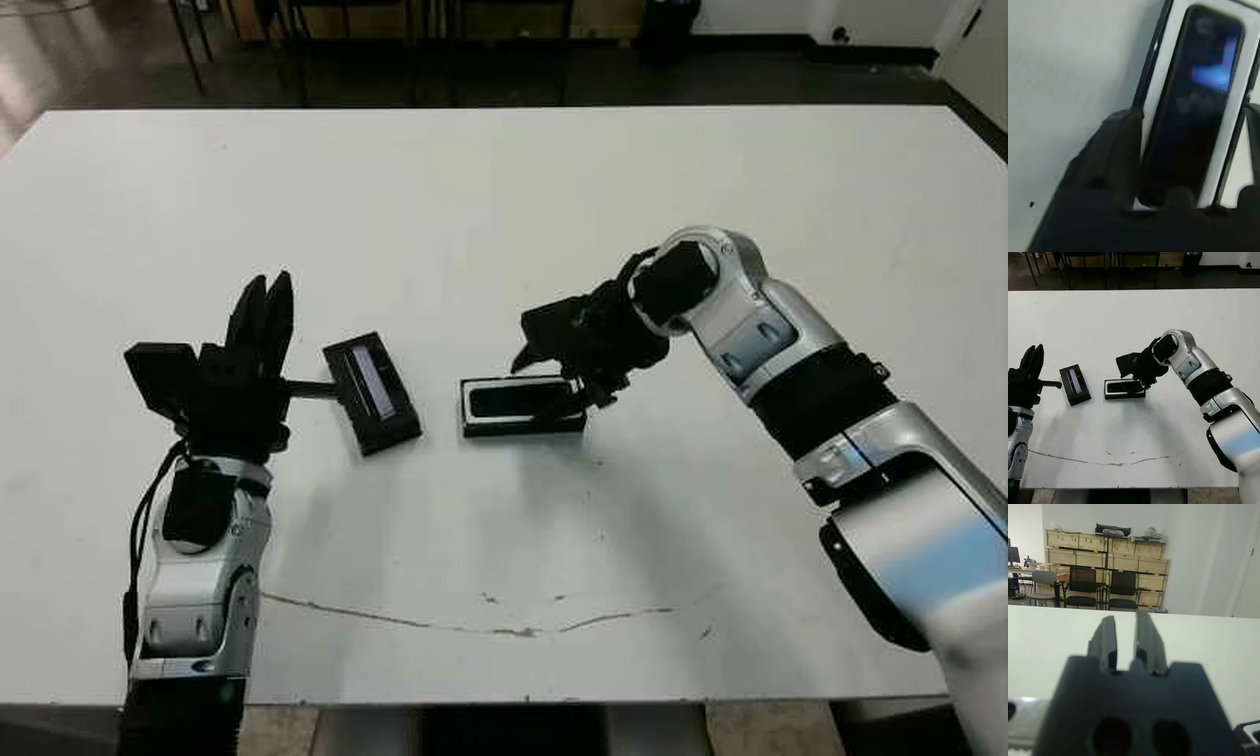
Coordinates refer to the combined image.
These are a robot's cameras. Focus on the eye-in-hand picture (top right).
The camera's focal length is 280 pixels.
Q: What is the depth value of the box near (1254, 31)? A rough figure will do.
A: I'd say 12 cm.
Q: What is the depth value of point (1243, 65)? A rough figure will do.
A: I'd say 12 cm.
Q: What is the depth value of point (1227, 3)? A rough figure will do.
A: I'd say 12 cm.
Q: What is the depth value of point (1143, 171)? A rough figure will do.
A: I'd say 12 cm.
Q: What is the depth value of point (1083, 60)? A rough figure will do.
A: I'd say 14 cm.
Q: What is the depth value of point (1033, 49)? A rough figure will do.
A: I'd say 13 cm.
